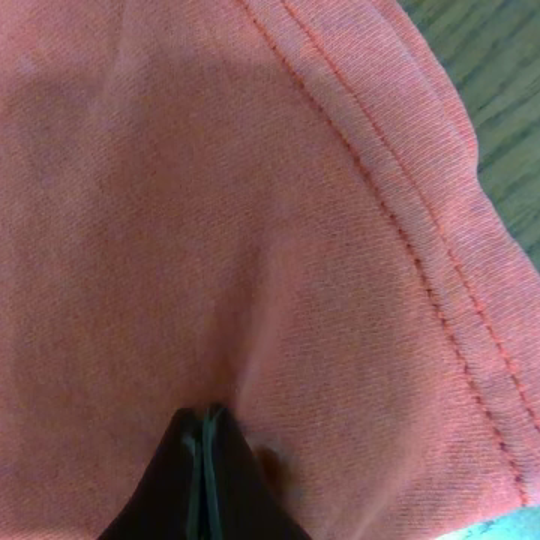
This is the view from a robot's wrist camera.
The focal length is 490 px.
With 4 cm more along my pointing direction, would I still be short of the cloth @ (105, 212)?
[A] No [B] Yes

A

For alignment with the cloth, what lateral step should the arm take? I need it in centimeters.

1.8 cm to the left

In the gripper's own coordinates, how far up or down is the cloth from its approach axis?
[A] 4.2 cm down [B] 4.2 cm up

B

